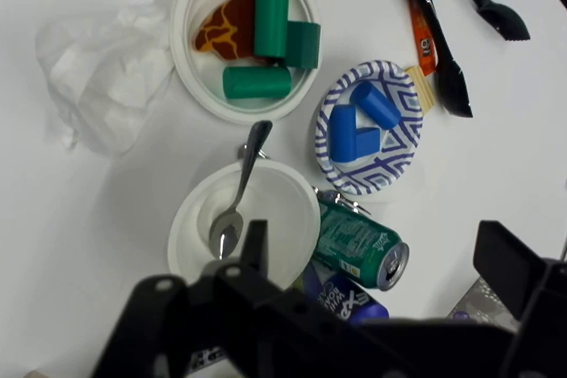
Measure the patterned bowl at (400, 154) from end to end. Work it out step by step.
Actual span ≈ 15.2 cm
Opposite edges: (352, 194), (385, 60)
Span in the image = √((385 - 352)² + (194 - 60)²) = 138 px
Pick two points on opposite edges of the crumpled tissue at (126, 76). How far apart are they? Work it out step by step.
Actual span ≈ 10.1 cm
Opposite edges: (50, 95), (173, 66)
Span in the image = √((173 - 50)² + (95 - 66)²) = 126 px
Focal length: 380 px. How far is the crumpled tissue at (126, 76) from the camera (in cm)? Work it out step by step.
Distance = focal length · actual span / span in the image = 380 · 10.1 / 126 = 30.5 cm
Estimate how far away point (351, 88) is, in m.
0.440
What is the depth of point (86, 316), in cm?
37.0
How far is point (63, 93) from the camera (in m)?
0.257
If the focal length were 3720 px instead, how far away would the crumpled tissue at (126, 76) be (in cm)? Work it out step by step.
Distance = focal length · actual span / span in the image = 3720 · 10.1 / 126 = 298.2 cm
